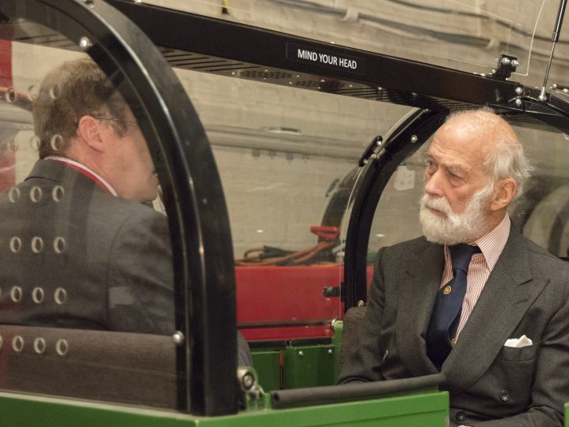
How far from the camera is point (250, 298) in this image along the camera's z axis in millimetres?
4179

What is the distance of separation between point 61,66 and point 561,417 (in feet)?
5.22

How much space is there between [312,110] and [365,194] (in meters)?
1.28

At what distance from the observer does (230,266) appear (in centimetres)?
181

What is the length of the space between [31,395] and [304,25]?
1401mm

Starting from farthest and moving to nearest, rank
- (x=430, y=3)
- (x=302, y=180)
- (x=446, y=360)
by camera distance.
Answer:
(x=302, y=180), (x=430, y=3), (x=446, y=360)

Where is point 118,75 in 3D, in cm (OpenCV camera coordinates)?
(-31, -26, 195)

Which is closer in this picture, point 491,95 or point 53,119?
point 53,119

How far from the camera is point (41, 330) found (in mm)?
2094

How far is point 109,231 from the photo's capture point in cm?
208

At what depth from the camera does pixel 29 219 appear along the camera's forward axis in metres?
2.16

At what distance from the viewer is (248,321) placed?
409cm

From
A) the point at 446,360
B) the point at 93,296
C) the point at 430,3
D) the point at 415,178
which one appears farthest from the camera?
the point at 415,178

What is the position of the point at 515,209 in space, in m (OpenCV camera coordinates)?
(0.95, -0.02, 4.21)

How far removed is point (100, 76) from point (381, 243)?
2.12 metres

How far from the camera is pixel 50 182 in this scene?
2.15m

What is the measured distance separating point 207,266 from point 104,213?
40cm

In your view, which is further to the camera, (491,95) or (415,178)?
(415,178)

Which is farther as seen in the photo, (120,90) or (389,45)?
(389,45)

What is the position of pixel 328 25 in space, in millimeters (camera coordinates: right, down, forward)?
(134, -571, 3151)

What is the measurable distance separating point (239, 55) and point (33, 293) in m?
0.76

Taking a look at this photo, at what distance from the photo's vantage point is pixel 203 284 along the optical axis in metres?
1.78

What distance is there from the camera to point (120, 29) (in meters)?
1.93
